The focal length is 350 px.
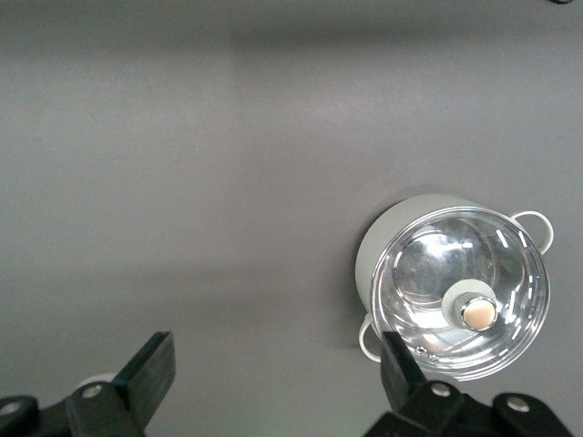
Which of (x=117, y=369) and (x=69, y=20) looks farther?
(x=117, y=369)

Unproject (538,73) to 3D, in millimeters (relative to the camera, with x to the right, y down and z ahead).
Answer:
(383, -230, 546)

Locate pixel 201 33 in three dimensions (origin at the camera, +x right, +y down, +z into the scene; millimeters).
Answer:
(-142, -287, 538)

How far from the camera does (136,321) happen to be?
2.041ft

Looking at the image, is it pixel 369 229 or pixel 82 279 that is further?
pixel 82 279

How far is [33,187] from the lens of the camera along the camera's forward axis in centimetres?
58.0

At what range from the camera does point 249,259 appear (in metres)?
0.602

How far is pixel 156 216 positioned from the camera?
589mm

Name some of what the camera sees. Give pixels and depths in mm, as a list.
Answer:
- lidded pot (455,291): 450 mm

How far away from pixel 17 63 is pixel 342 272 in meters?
0.616

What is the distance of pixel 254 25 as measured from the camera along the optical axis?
53.6 centimetres

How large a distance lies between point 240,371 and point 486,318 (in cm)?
42.6

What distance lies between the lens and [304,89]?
0.552 meters

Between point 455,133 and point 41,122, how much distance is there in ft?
2.182

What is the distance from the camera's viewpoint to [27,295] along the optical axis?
2.013ft

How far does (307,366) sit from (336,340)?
72 millimetres

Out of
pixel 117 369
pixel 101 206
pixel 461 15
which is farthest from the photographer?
pixel 117 369

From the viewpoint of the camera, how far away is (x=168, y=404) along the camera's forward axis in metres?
0.651
